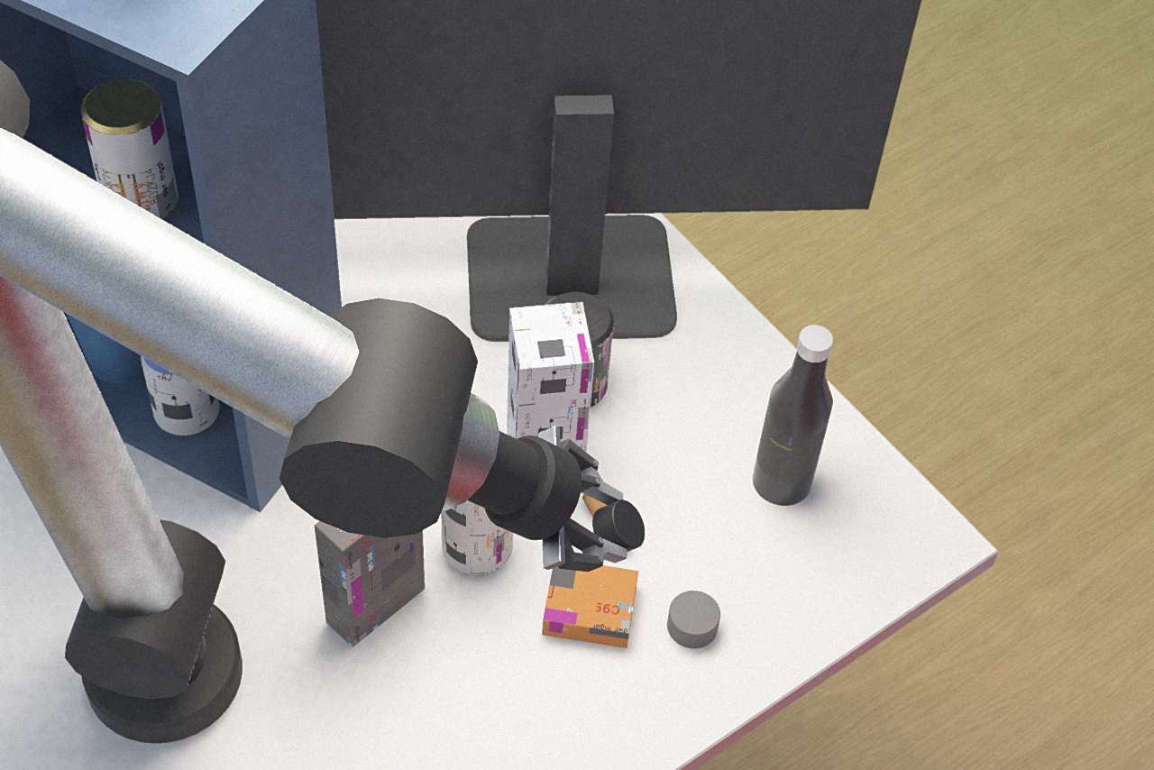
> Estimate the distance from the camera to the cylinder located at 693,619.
around 1.73 metres
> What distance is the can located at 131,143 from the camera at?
around 1.55 metres
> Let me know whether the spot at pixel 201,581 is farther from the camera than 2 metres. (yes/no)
no
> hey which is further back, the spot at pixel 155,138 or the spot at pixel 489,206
the spot at pixel 489,206
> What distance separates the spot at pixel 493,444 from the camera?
around 1.25 metres
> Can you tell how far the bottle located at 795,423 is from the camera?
around 1.74 metres
